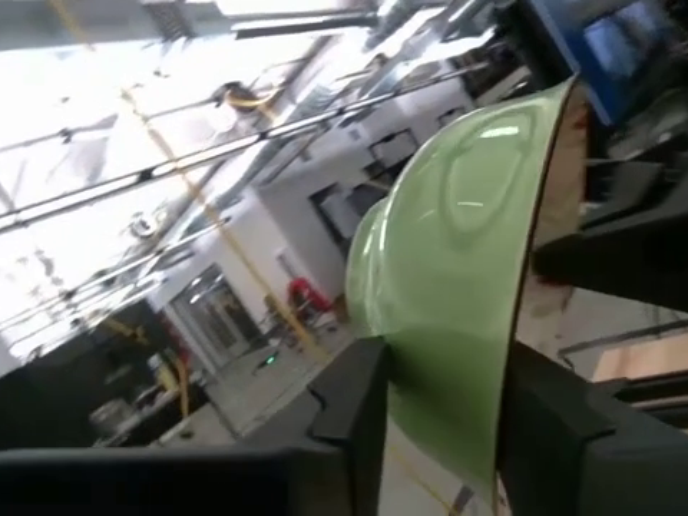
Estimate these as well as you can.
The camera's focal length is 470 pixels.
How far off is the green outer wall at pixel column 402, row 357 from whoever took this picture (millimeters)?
approx. 99 mm
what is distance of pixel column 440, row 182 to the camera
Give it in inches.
approx. 4.0 in
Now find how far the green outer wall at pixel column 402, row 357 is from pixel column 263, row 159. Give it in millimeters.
approx. 5102 mm
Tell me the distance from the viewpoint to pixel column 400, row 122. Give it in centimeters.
approx. 513.4 cm
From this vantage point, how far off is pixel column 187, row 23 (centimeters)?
approx. 308.8 cm
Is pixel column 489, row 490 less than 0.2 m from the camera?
yep
